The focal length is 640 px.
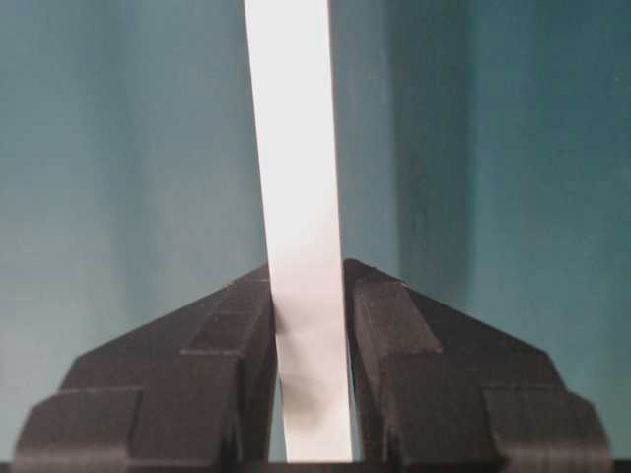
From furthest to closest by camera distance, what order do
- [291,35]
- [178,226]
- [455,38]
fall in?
[178,226] > [455,38] > [291,35]

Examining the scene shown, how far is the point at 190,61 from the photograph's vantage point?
258 mm

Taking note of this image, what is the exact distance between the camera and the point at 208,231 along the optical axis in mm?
285

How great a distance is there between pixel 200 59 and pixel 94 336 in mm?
142

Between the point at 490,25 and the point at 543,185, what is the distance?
70 mm

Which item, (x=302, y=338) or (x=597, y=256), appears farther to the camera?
(x=597, y=256)

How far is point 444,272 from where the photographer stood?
0.28m

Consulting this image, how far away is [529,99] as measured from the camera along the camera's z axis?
25.5 centimetres

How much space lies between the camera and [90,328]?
1.008 ft

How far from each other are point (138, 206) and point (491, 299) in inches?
6.39

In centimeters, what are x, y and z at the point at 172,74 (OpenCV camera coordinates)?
(-5.7, -7.0, 26.1)

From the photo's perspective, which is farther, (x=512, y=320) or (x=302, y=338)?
(x=512, y=320)

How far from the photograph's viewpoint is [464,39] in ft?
0.82

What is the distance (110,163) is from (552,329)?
0.21 meters

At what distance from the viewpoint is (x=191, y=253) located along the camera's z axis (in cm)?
29.0

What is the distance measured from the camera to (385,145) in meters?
0.27

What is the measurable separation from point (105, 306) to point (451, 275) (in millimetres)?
161

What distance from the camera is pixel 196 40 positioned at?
255 millimetres

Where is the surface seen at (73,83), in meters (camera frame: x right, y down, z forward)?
(-0.098, -0.067, 0.264)

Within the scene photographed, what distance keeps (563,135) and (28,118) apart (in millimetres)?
223

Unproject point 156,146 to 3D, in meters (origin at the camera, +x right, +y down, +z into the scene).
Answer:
(-0.066, -0.042, 0.273)

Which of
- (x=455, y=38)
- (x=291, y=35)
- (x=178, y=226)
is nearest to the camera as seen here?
(x=291, y=35)

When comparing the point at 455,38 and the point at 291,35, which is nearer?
the point at 291,35
